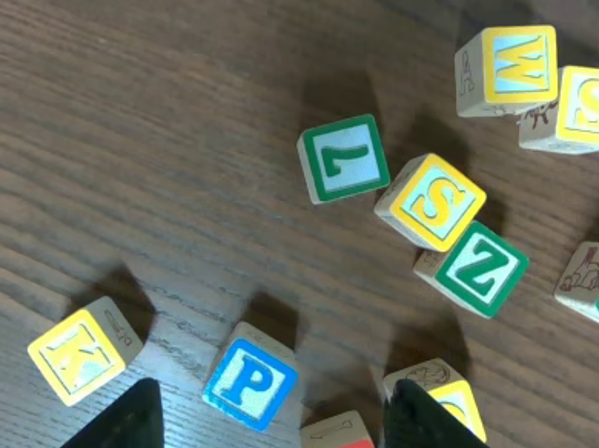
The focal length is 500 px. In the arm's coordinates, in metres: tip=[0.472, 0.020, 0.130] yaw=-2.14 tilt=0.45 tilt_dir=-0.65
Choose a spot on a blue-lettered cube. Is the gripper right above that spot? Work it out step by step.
Blue-lettered cube: pixel (255, 370)
Going straight down, the gripper lands at: (257, 302)
Error right in the image ≈ -0.001 m
Error up in the image ≈ -0.022 m
Image right, in the arm's axes = (cos(yaw), sin(yaw)) = (cos(-2.14), sin(-2.14)) = (-0.539, -0.842)
Image up, in the arm's axes = (-sin(yaw), cos(yaw)) = (0.842, -0.539)
Move = error right × image right + error up × image up = -0.001 × (-0.539, -0.842) + (-0.022) × (0.842, -0.539) = (-0.018, 0.013) m
Target = tip + move = (0.472, 0.020) + (-0.018, 0.013) = (0.454, 0.033) m
Length of the move = √((-0.018)² + 0.013²) = 0.022 m
Lined up (within 0.02 m)? 0.022 ≥ 0.02, so no
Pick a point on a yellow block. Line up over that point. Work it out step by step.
Yellow block: pixel (440, 201)
Going straight down, the gripper lands at: (257, 302)
Error right in the image ≈ 0.072 m
Error up in the image ≈ 0.046 m
Image right, in the arm's axes = (cos(yaw), sin(yaw)) = (cos(-2.14), sin(-2.14)) = (-0.539, -0.842)
Image up, in the arm's axes = (-sin(yaw), cos(yaw)) = (0.842, -0.539)
Move = error right × image right + error up × image up = 0.072 × (-0.539, -0.842) + 0.046 × (0.842, -0.539) = (0.000, -0.085) m
Target = tip + move = (0.472, 0.020) + (0.000, -0.085) = (0.472, -0.065) m
Length of the move = √(0.000² + (-0.085)²) = 0.085 m
Lined up before moving (within 0.02 m)? 0.085 ≥ 0.02, so no
